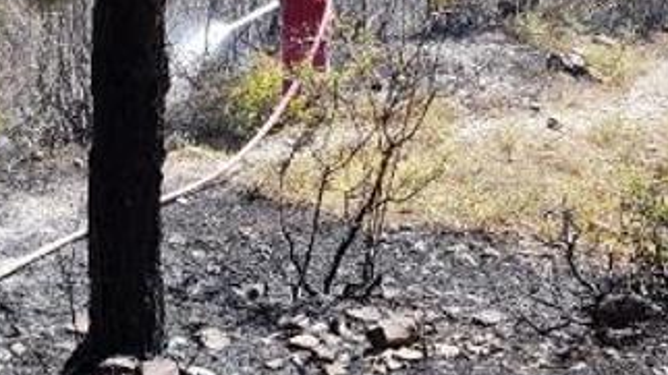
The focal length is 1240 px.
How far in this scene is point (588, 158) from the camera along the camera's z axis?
7905 millimetres

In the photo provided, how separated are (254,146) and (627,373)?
339 cm

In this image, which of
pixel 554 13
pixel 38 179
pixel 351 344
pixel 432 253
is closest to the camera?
pixel 351 344

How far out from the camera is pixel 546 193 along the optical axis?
694 cm

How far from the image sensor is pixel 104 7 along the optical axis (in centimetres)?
351

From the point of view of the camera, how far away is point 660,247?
16.4ft

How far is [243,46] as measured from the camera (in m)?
11.7

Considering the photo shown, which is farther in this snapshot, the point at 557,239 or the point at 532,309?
the point at 557,239

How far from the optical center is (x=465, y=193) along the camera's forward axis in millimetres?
6726

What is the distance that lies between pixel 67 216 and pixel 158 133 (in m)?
2.73

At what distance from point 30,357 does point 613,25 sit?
940 centimetres

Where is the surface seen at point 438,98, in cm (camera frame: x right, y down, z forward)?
(75, -65, 911)

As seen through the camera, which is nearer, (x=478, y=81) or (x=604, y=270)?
(x=604, y=270)

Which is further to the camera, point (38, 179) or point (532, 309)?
point (38, 179)

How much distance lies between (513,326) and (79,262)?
1.87m

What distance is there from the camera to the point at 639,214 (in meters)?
5.64

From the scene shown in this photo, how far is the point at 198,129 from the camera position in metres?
8.50

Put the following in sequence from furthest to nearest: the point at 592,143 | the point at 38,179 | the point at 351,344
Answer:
the point at 592,143
the point at 38,179
the point at 351,344

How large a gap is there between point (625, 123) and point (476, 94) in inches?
44.8

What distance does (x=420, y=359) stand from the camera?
14.1 feet

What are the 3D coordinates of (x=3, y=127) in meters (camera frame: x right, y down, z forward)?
(-2.25, -0.41, 8.29)

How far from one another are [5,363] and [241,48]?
7.64 metres

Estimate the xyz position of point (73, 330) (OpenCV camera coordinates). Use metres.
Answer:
(-0.95, 0.53, 4.49)
